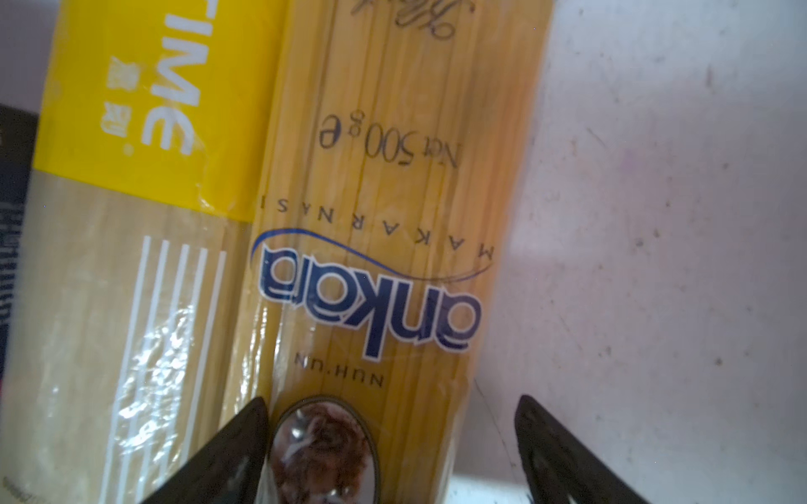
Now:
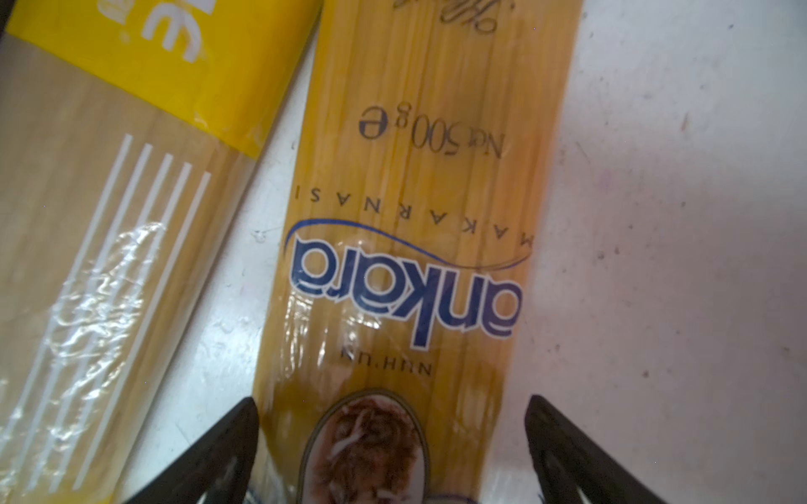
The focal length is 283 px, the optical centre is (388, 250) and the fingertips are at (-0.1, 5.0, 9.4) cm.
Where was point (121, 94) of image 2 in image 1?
[135, 200]
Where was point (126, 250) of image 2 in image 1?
[165, 340]
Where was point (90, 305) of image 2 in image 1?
[144, 398]
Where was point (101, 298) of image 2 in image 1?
[151, 389]
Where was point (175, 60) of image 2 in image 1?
[174, 157]
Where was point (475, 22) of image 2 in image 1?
[431, 27]
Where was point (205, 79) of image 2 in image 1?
[203, 167]
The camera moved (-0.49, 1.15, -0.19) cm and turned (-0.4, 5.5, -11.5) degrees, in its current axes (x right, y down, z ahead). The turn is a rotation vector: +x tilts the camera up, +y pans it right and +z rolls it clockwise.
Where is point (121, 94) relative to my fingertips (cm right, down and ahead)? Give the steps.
In image 1: (135, 200)
Lens distortion: small, but non-square pixels can throw off triangulation
Estimated depth ≈ 8.4 cm
Right of the camera ≈ -8.0 cm
Down from the camera ≈ -4.4 cm
Offset = (right, down, depth) - fingertips = (-8.0, -4.4, 8.4) - (-0.1, 5.0, 9.4) = (-7.9, -9.4, -1.0) cm
Between the fingers? no
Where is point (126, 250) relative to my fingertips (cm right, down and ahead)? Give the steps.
In image 1: (165, 340)
Lens distortion: small, but non-square pixels can throw off triangulation
Estimated depth ≈ 8.8 cm
Right of the camera = (x - centre x) × depth / focal length = (126 - 388) × 8.8 / 283 = -8.1 cm
Down from the camera = (y - centre y) × depth / focal length = (250 - 250) × 8.8 / 283 = 0.0 cm
Offset = (right, down, depth) - fingertips = (-8.1, 0.0, 8.8) - (-0.1, 5.0, 9.4) = (-8.0, -5.0, -0.6) cm
Between the fingers? no
